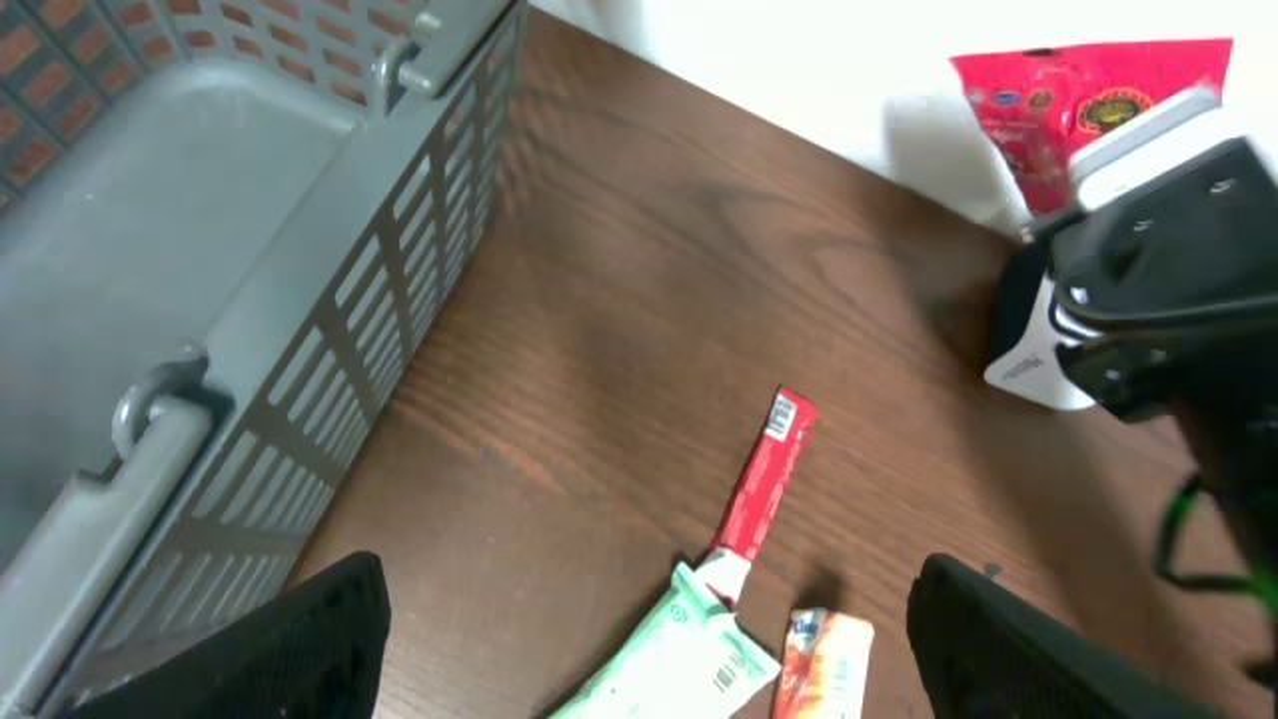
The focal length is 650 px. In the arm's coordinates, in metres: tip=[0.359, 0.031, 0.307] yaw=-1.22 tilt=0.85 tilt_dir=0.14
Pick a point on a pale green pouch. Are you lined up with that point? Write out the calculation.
Pale green pouch: pixel (689, 668)
Spot straight below the gripper: (517, 604)
Gap right in the image ≈ 0.097 m
Gap up in the image ≈ -0.034 m
Image right, in the arm's axes = (cos(yaw), sin(yaw)) = (cos(-1.22), sin(-1.22)) = (0.344, -0.939)
Image up, in the arm's axes = (-sin(yaw), cos(yaw)) = (0.939, 0.344)
Move = gap right × image right + gap up × image up = 0.097 × (0.344, -0.939) + (-0.034) × (0.939, 0.344) = (0.001, -0.103) m
Target = tip + move = (0.359, 0.031) + (0.001, -0.103) = (0.360, -0.072) m
Distance to move = √(0.001² + (-0.103)²) = 0.103 m
Lined up (within 0.02 m)? 0.103 ≥ 0.02, so no
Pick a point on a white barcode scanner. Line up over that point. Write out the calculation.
White barcode scanner: pixel (1187, 126)
Spot straight below the gripper: (517, 604)
Gap right in the image ≈ 0.172 m
Gap up in the image ≈ 0.133 m
Image right, in the arm's axes = (cos(yaw), sin(yaw)) = (cos(-1.22), sin(-1.22)) = (0.344, -0.939)
Image up, in the arm's axes = (-sin(yaw), cos(yaw)) = (0.939, 0.344)
Move = gap right × image right + gap up × image up = 0.172 × (0.344, -0.939) + 0.133 × (0.939, 0.344) = (0.184, -0.116) m
Target = tip + move = (0.359, 0.031) + (0.184, -0.116) = (0.543, -0.085) m
Distance to move = √(0.184² + (-0.116)²) = 0.218 m
Lined up already (within 0.02 m)? 0.218 ≥ 0.02, so no
